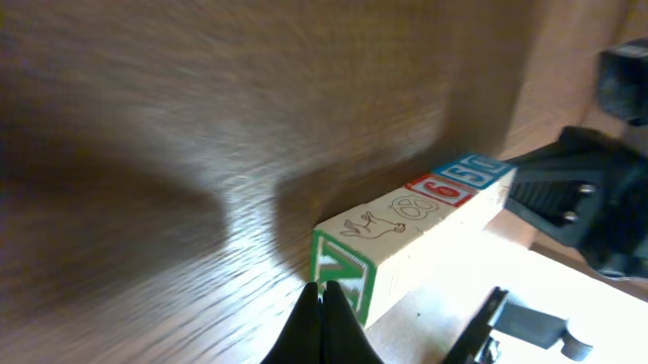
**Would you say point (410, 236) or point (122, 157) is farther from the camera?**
Point (410, 236)

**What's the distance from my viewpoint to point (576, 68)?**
0.415 meters

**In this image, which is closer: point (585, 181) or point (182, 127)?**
Point (182, 127)

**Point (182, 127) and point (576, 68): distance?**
0.509 meters

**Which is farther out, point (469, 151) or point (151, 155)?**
Point (469, 151)

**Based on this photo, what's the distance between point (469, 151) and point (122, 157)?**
0.210 meters

